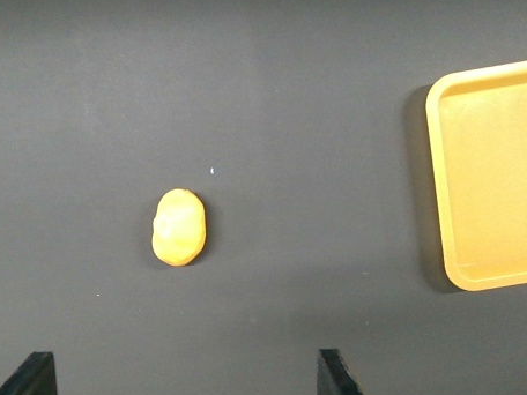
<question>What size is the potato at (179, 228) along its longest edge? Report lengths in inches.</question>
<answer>3.6 in</answer>
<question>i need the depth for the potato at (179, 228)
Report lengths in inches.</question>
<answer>20.2 in</answer>
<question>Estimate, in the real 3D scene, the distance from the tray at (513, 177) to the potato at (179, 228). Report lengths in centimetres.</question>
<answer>41.6 cm</answer>
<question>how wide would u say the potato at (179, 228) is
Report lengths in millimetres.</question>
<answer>62 mm</answer>
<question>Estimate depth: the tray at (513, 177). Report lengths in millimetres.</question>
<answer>550 mm</answer>
